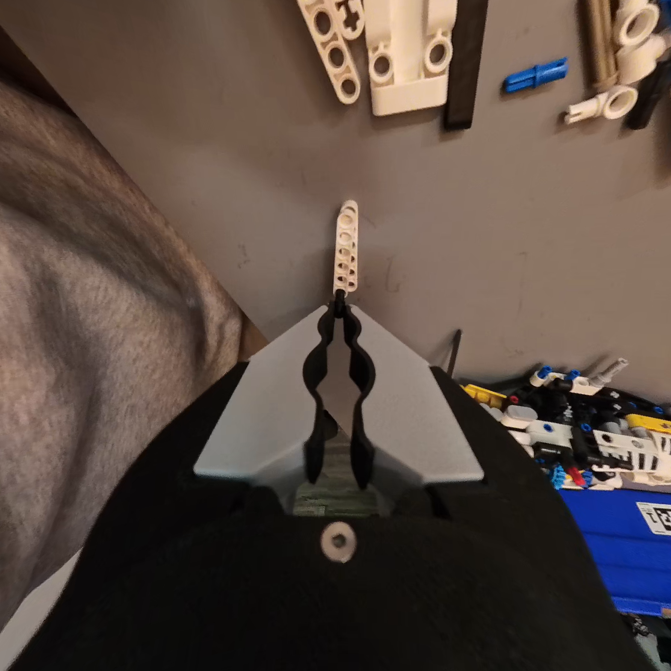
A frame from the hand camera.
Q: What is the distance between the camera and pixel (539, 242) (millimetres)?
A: 132 mm
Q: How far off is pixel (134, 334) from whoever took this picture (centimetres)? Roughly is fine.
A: 18 cm
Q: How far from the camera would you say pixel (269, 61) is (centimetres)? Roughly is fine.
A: 10 cm
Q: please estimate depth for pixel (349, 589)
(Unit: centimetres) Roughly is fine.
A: 4 cm
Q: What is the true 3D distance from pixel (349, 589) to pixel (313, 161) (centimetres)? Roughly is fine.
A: 13 cm
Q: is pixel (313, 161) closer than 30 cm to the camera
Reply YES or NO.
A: YES
